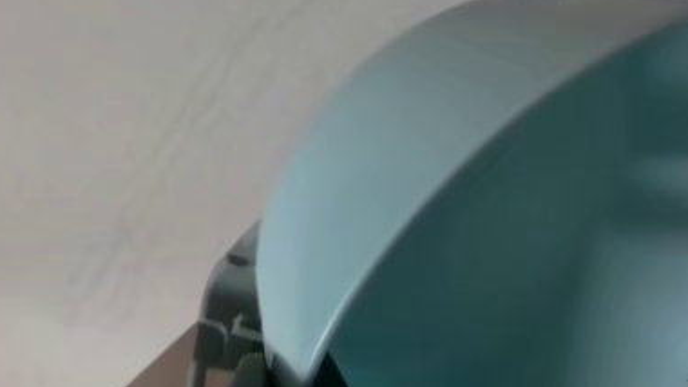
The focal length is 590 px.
Q: quick q: the point at <212, 161> under 10 inches from the cam? Reply YES or NO.
A: NO.
Q: Who is nearer to the camera, the point at <24, 217> or the point at <104, 140>? Reply in plain English.
A: Looks like the point at <104, 140>.
Q: Which of these two is further from the camera: the point at <236, 261>, the point at <176, 217>? Reply in plain English.
A: The point at <176, 217> sits farther back.
Q: I'd like the distance from the camera to the point at <408, 4>. Reply in plain English.
A: Roughly 14.6 inches from the viewpoint.
Q: What's the camera depth reading for the point at <124, 248>? Reply in plain English.
A: Close to 23.6 inches.
Q: Say how far the point at <104, 140> is from the point at <176, 217>. Reply in plain English.
A: About 4.6 inches.
